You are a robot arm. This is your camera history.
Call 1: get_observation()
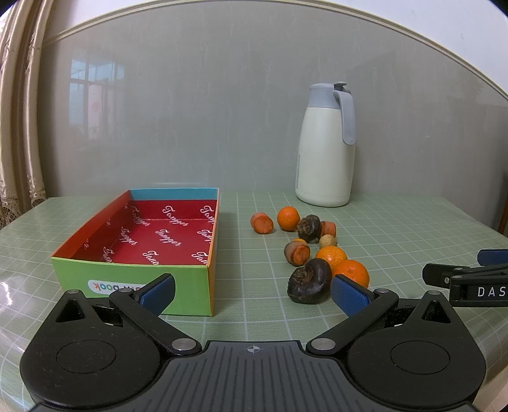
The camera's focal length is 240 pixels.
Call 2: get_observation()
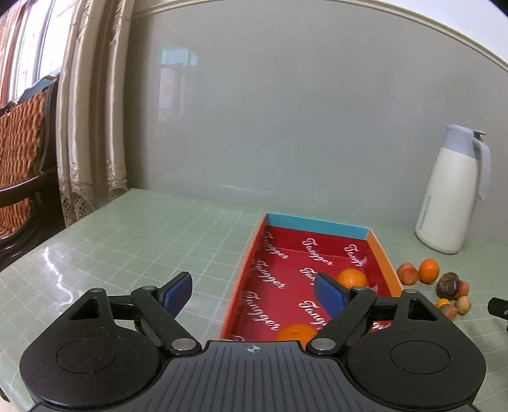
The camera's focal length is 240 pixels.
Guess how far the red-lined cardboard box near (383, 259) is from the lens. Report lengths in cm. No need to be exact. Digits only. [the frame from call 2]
26
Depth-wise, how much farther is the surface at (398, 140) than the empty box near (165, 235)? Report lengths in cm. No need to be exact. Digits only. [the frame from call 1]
22
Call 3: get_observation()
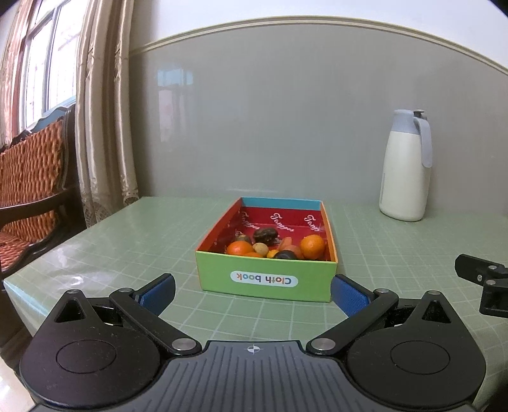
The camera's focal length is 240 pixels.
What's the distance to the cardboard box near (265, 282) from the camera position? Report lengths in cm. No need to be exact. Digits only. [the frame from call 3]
27
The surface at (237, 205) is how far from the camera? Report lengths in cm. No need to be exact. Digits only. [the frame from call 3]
46
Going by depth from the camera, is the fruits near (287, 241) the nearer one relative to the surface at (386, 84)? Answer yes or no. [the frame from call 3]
Yes.
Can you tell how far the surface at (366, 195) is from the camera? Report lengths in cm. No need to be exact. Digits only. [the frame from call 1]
59
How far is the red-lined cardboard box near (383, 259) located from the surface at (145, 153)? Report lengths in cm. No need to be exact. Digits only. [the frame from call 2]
62
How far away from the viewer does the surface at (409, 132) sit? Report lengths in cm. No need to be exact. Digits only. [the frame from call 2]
43
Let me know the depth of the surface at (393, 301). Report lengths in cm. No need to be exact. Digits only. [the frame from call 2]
8
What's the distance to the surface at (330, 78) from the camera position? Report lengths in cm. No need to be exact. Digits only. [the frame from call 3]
53
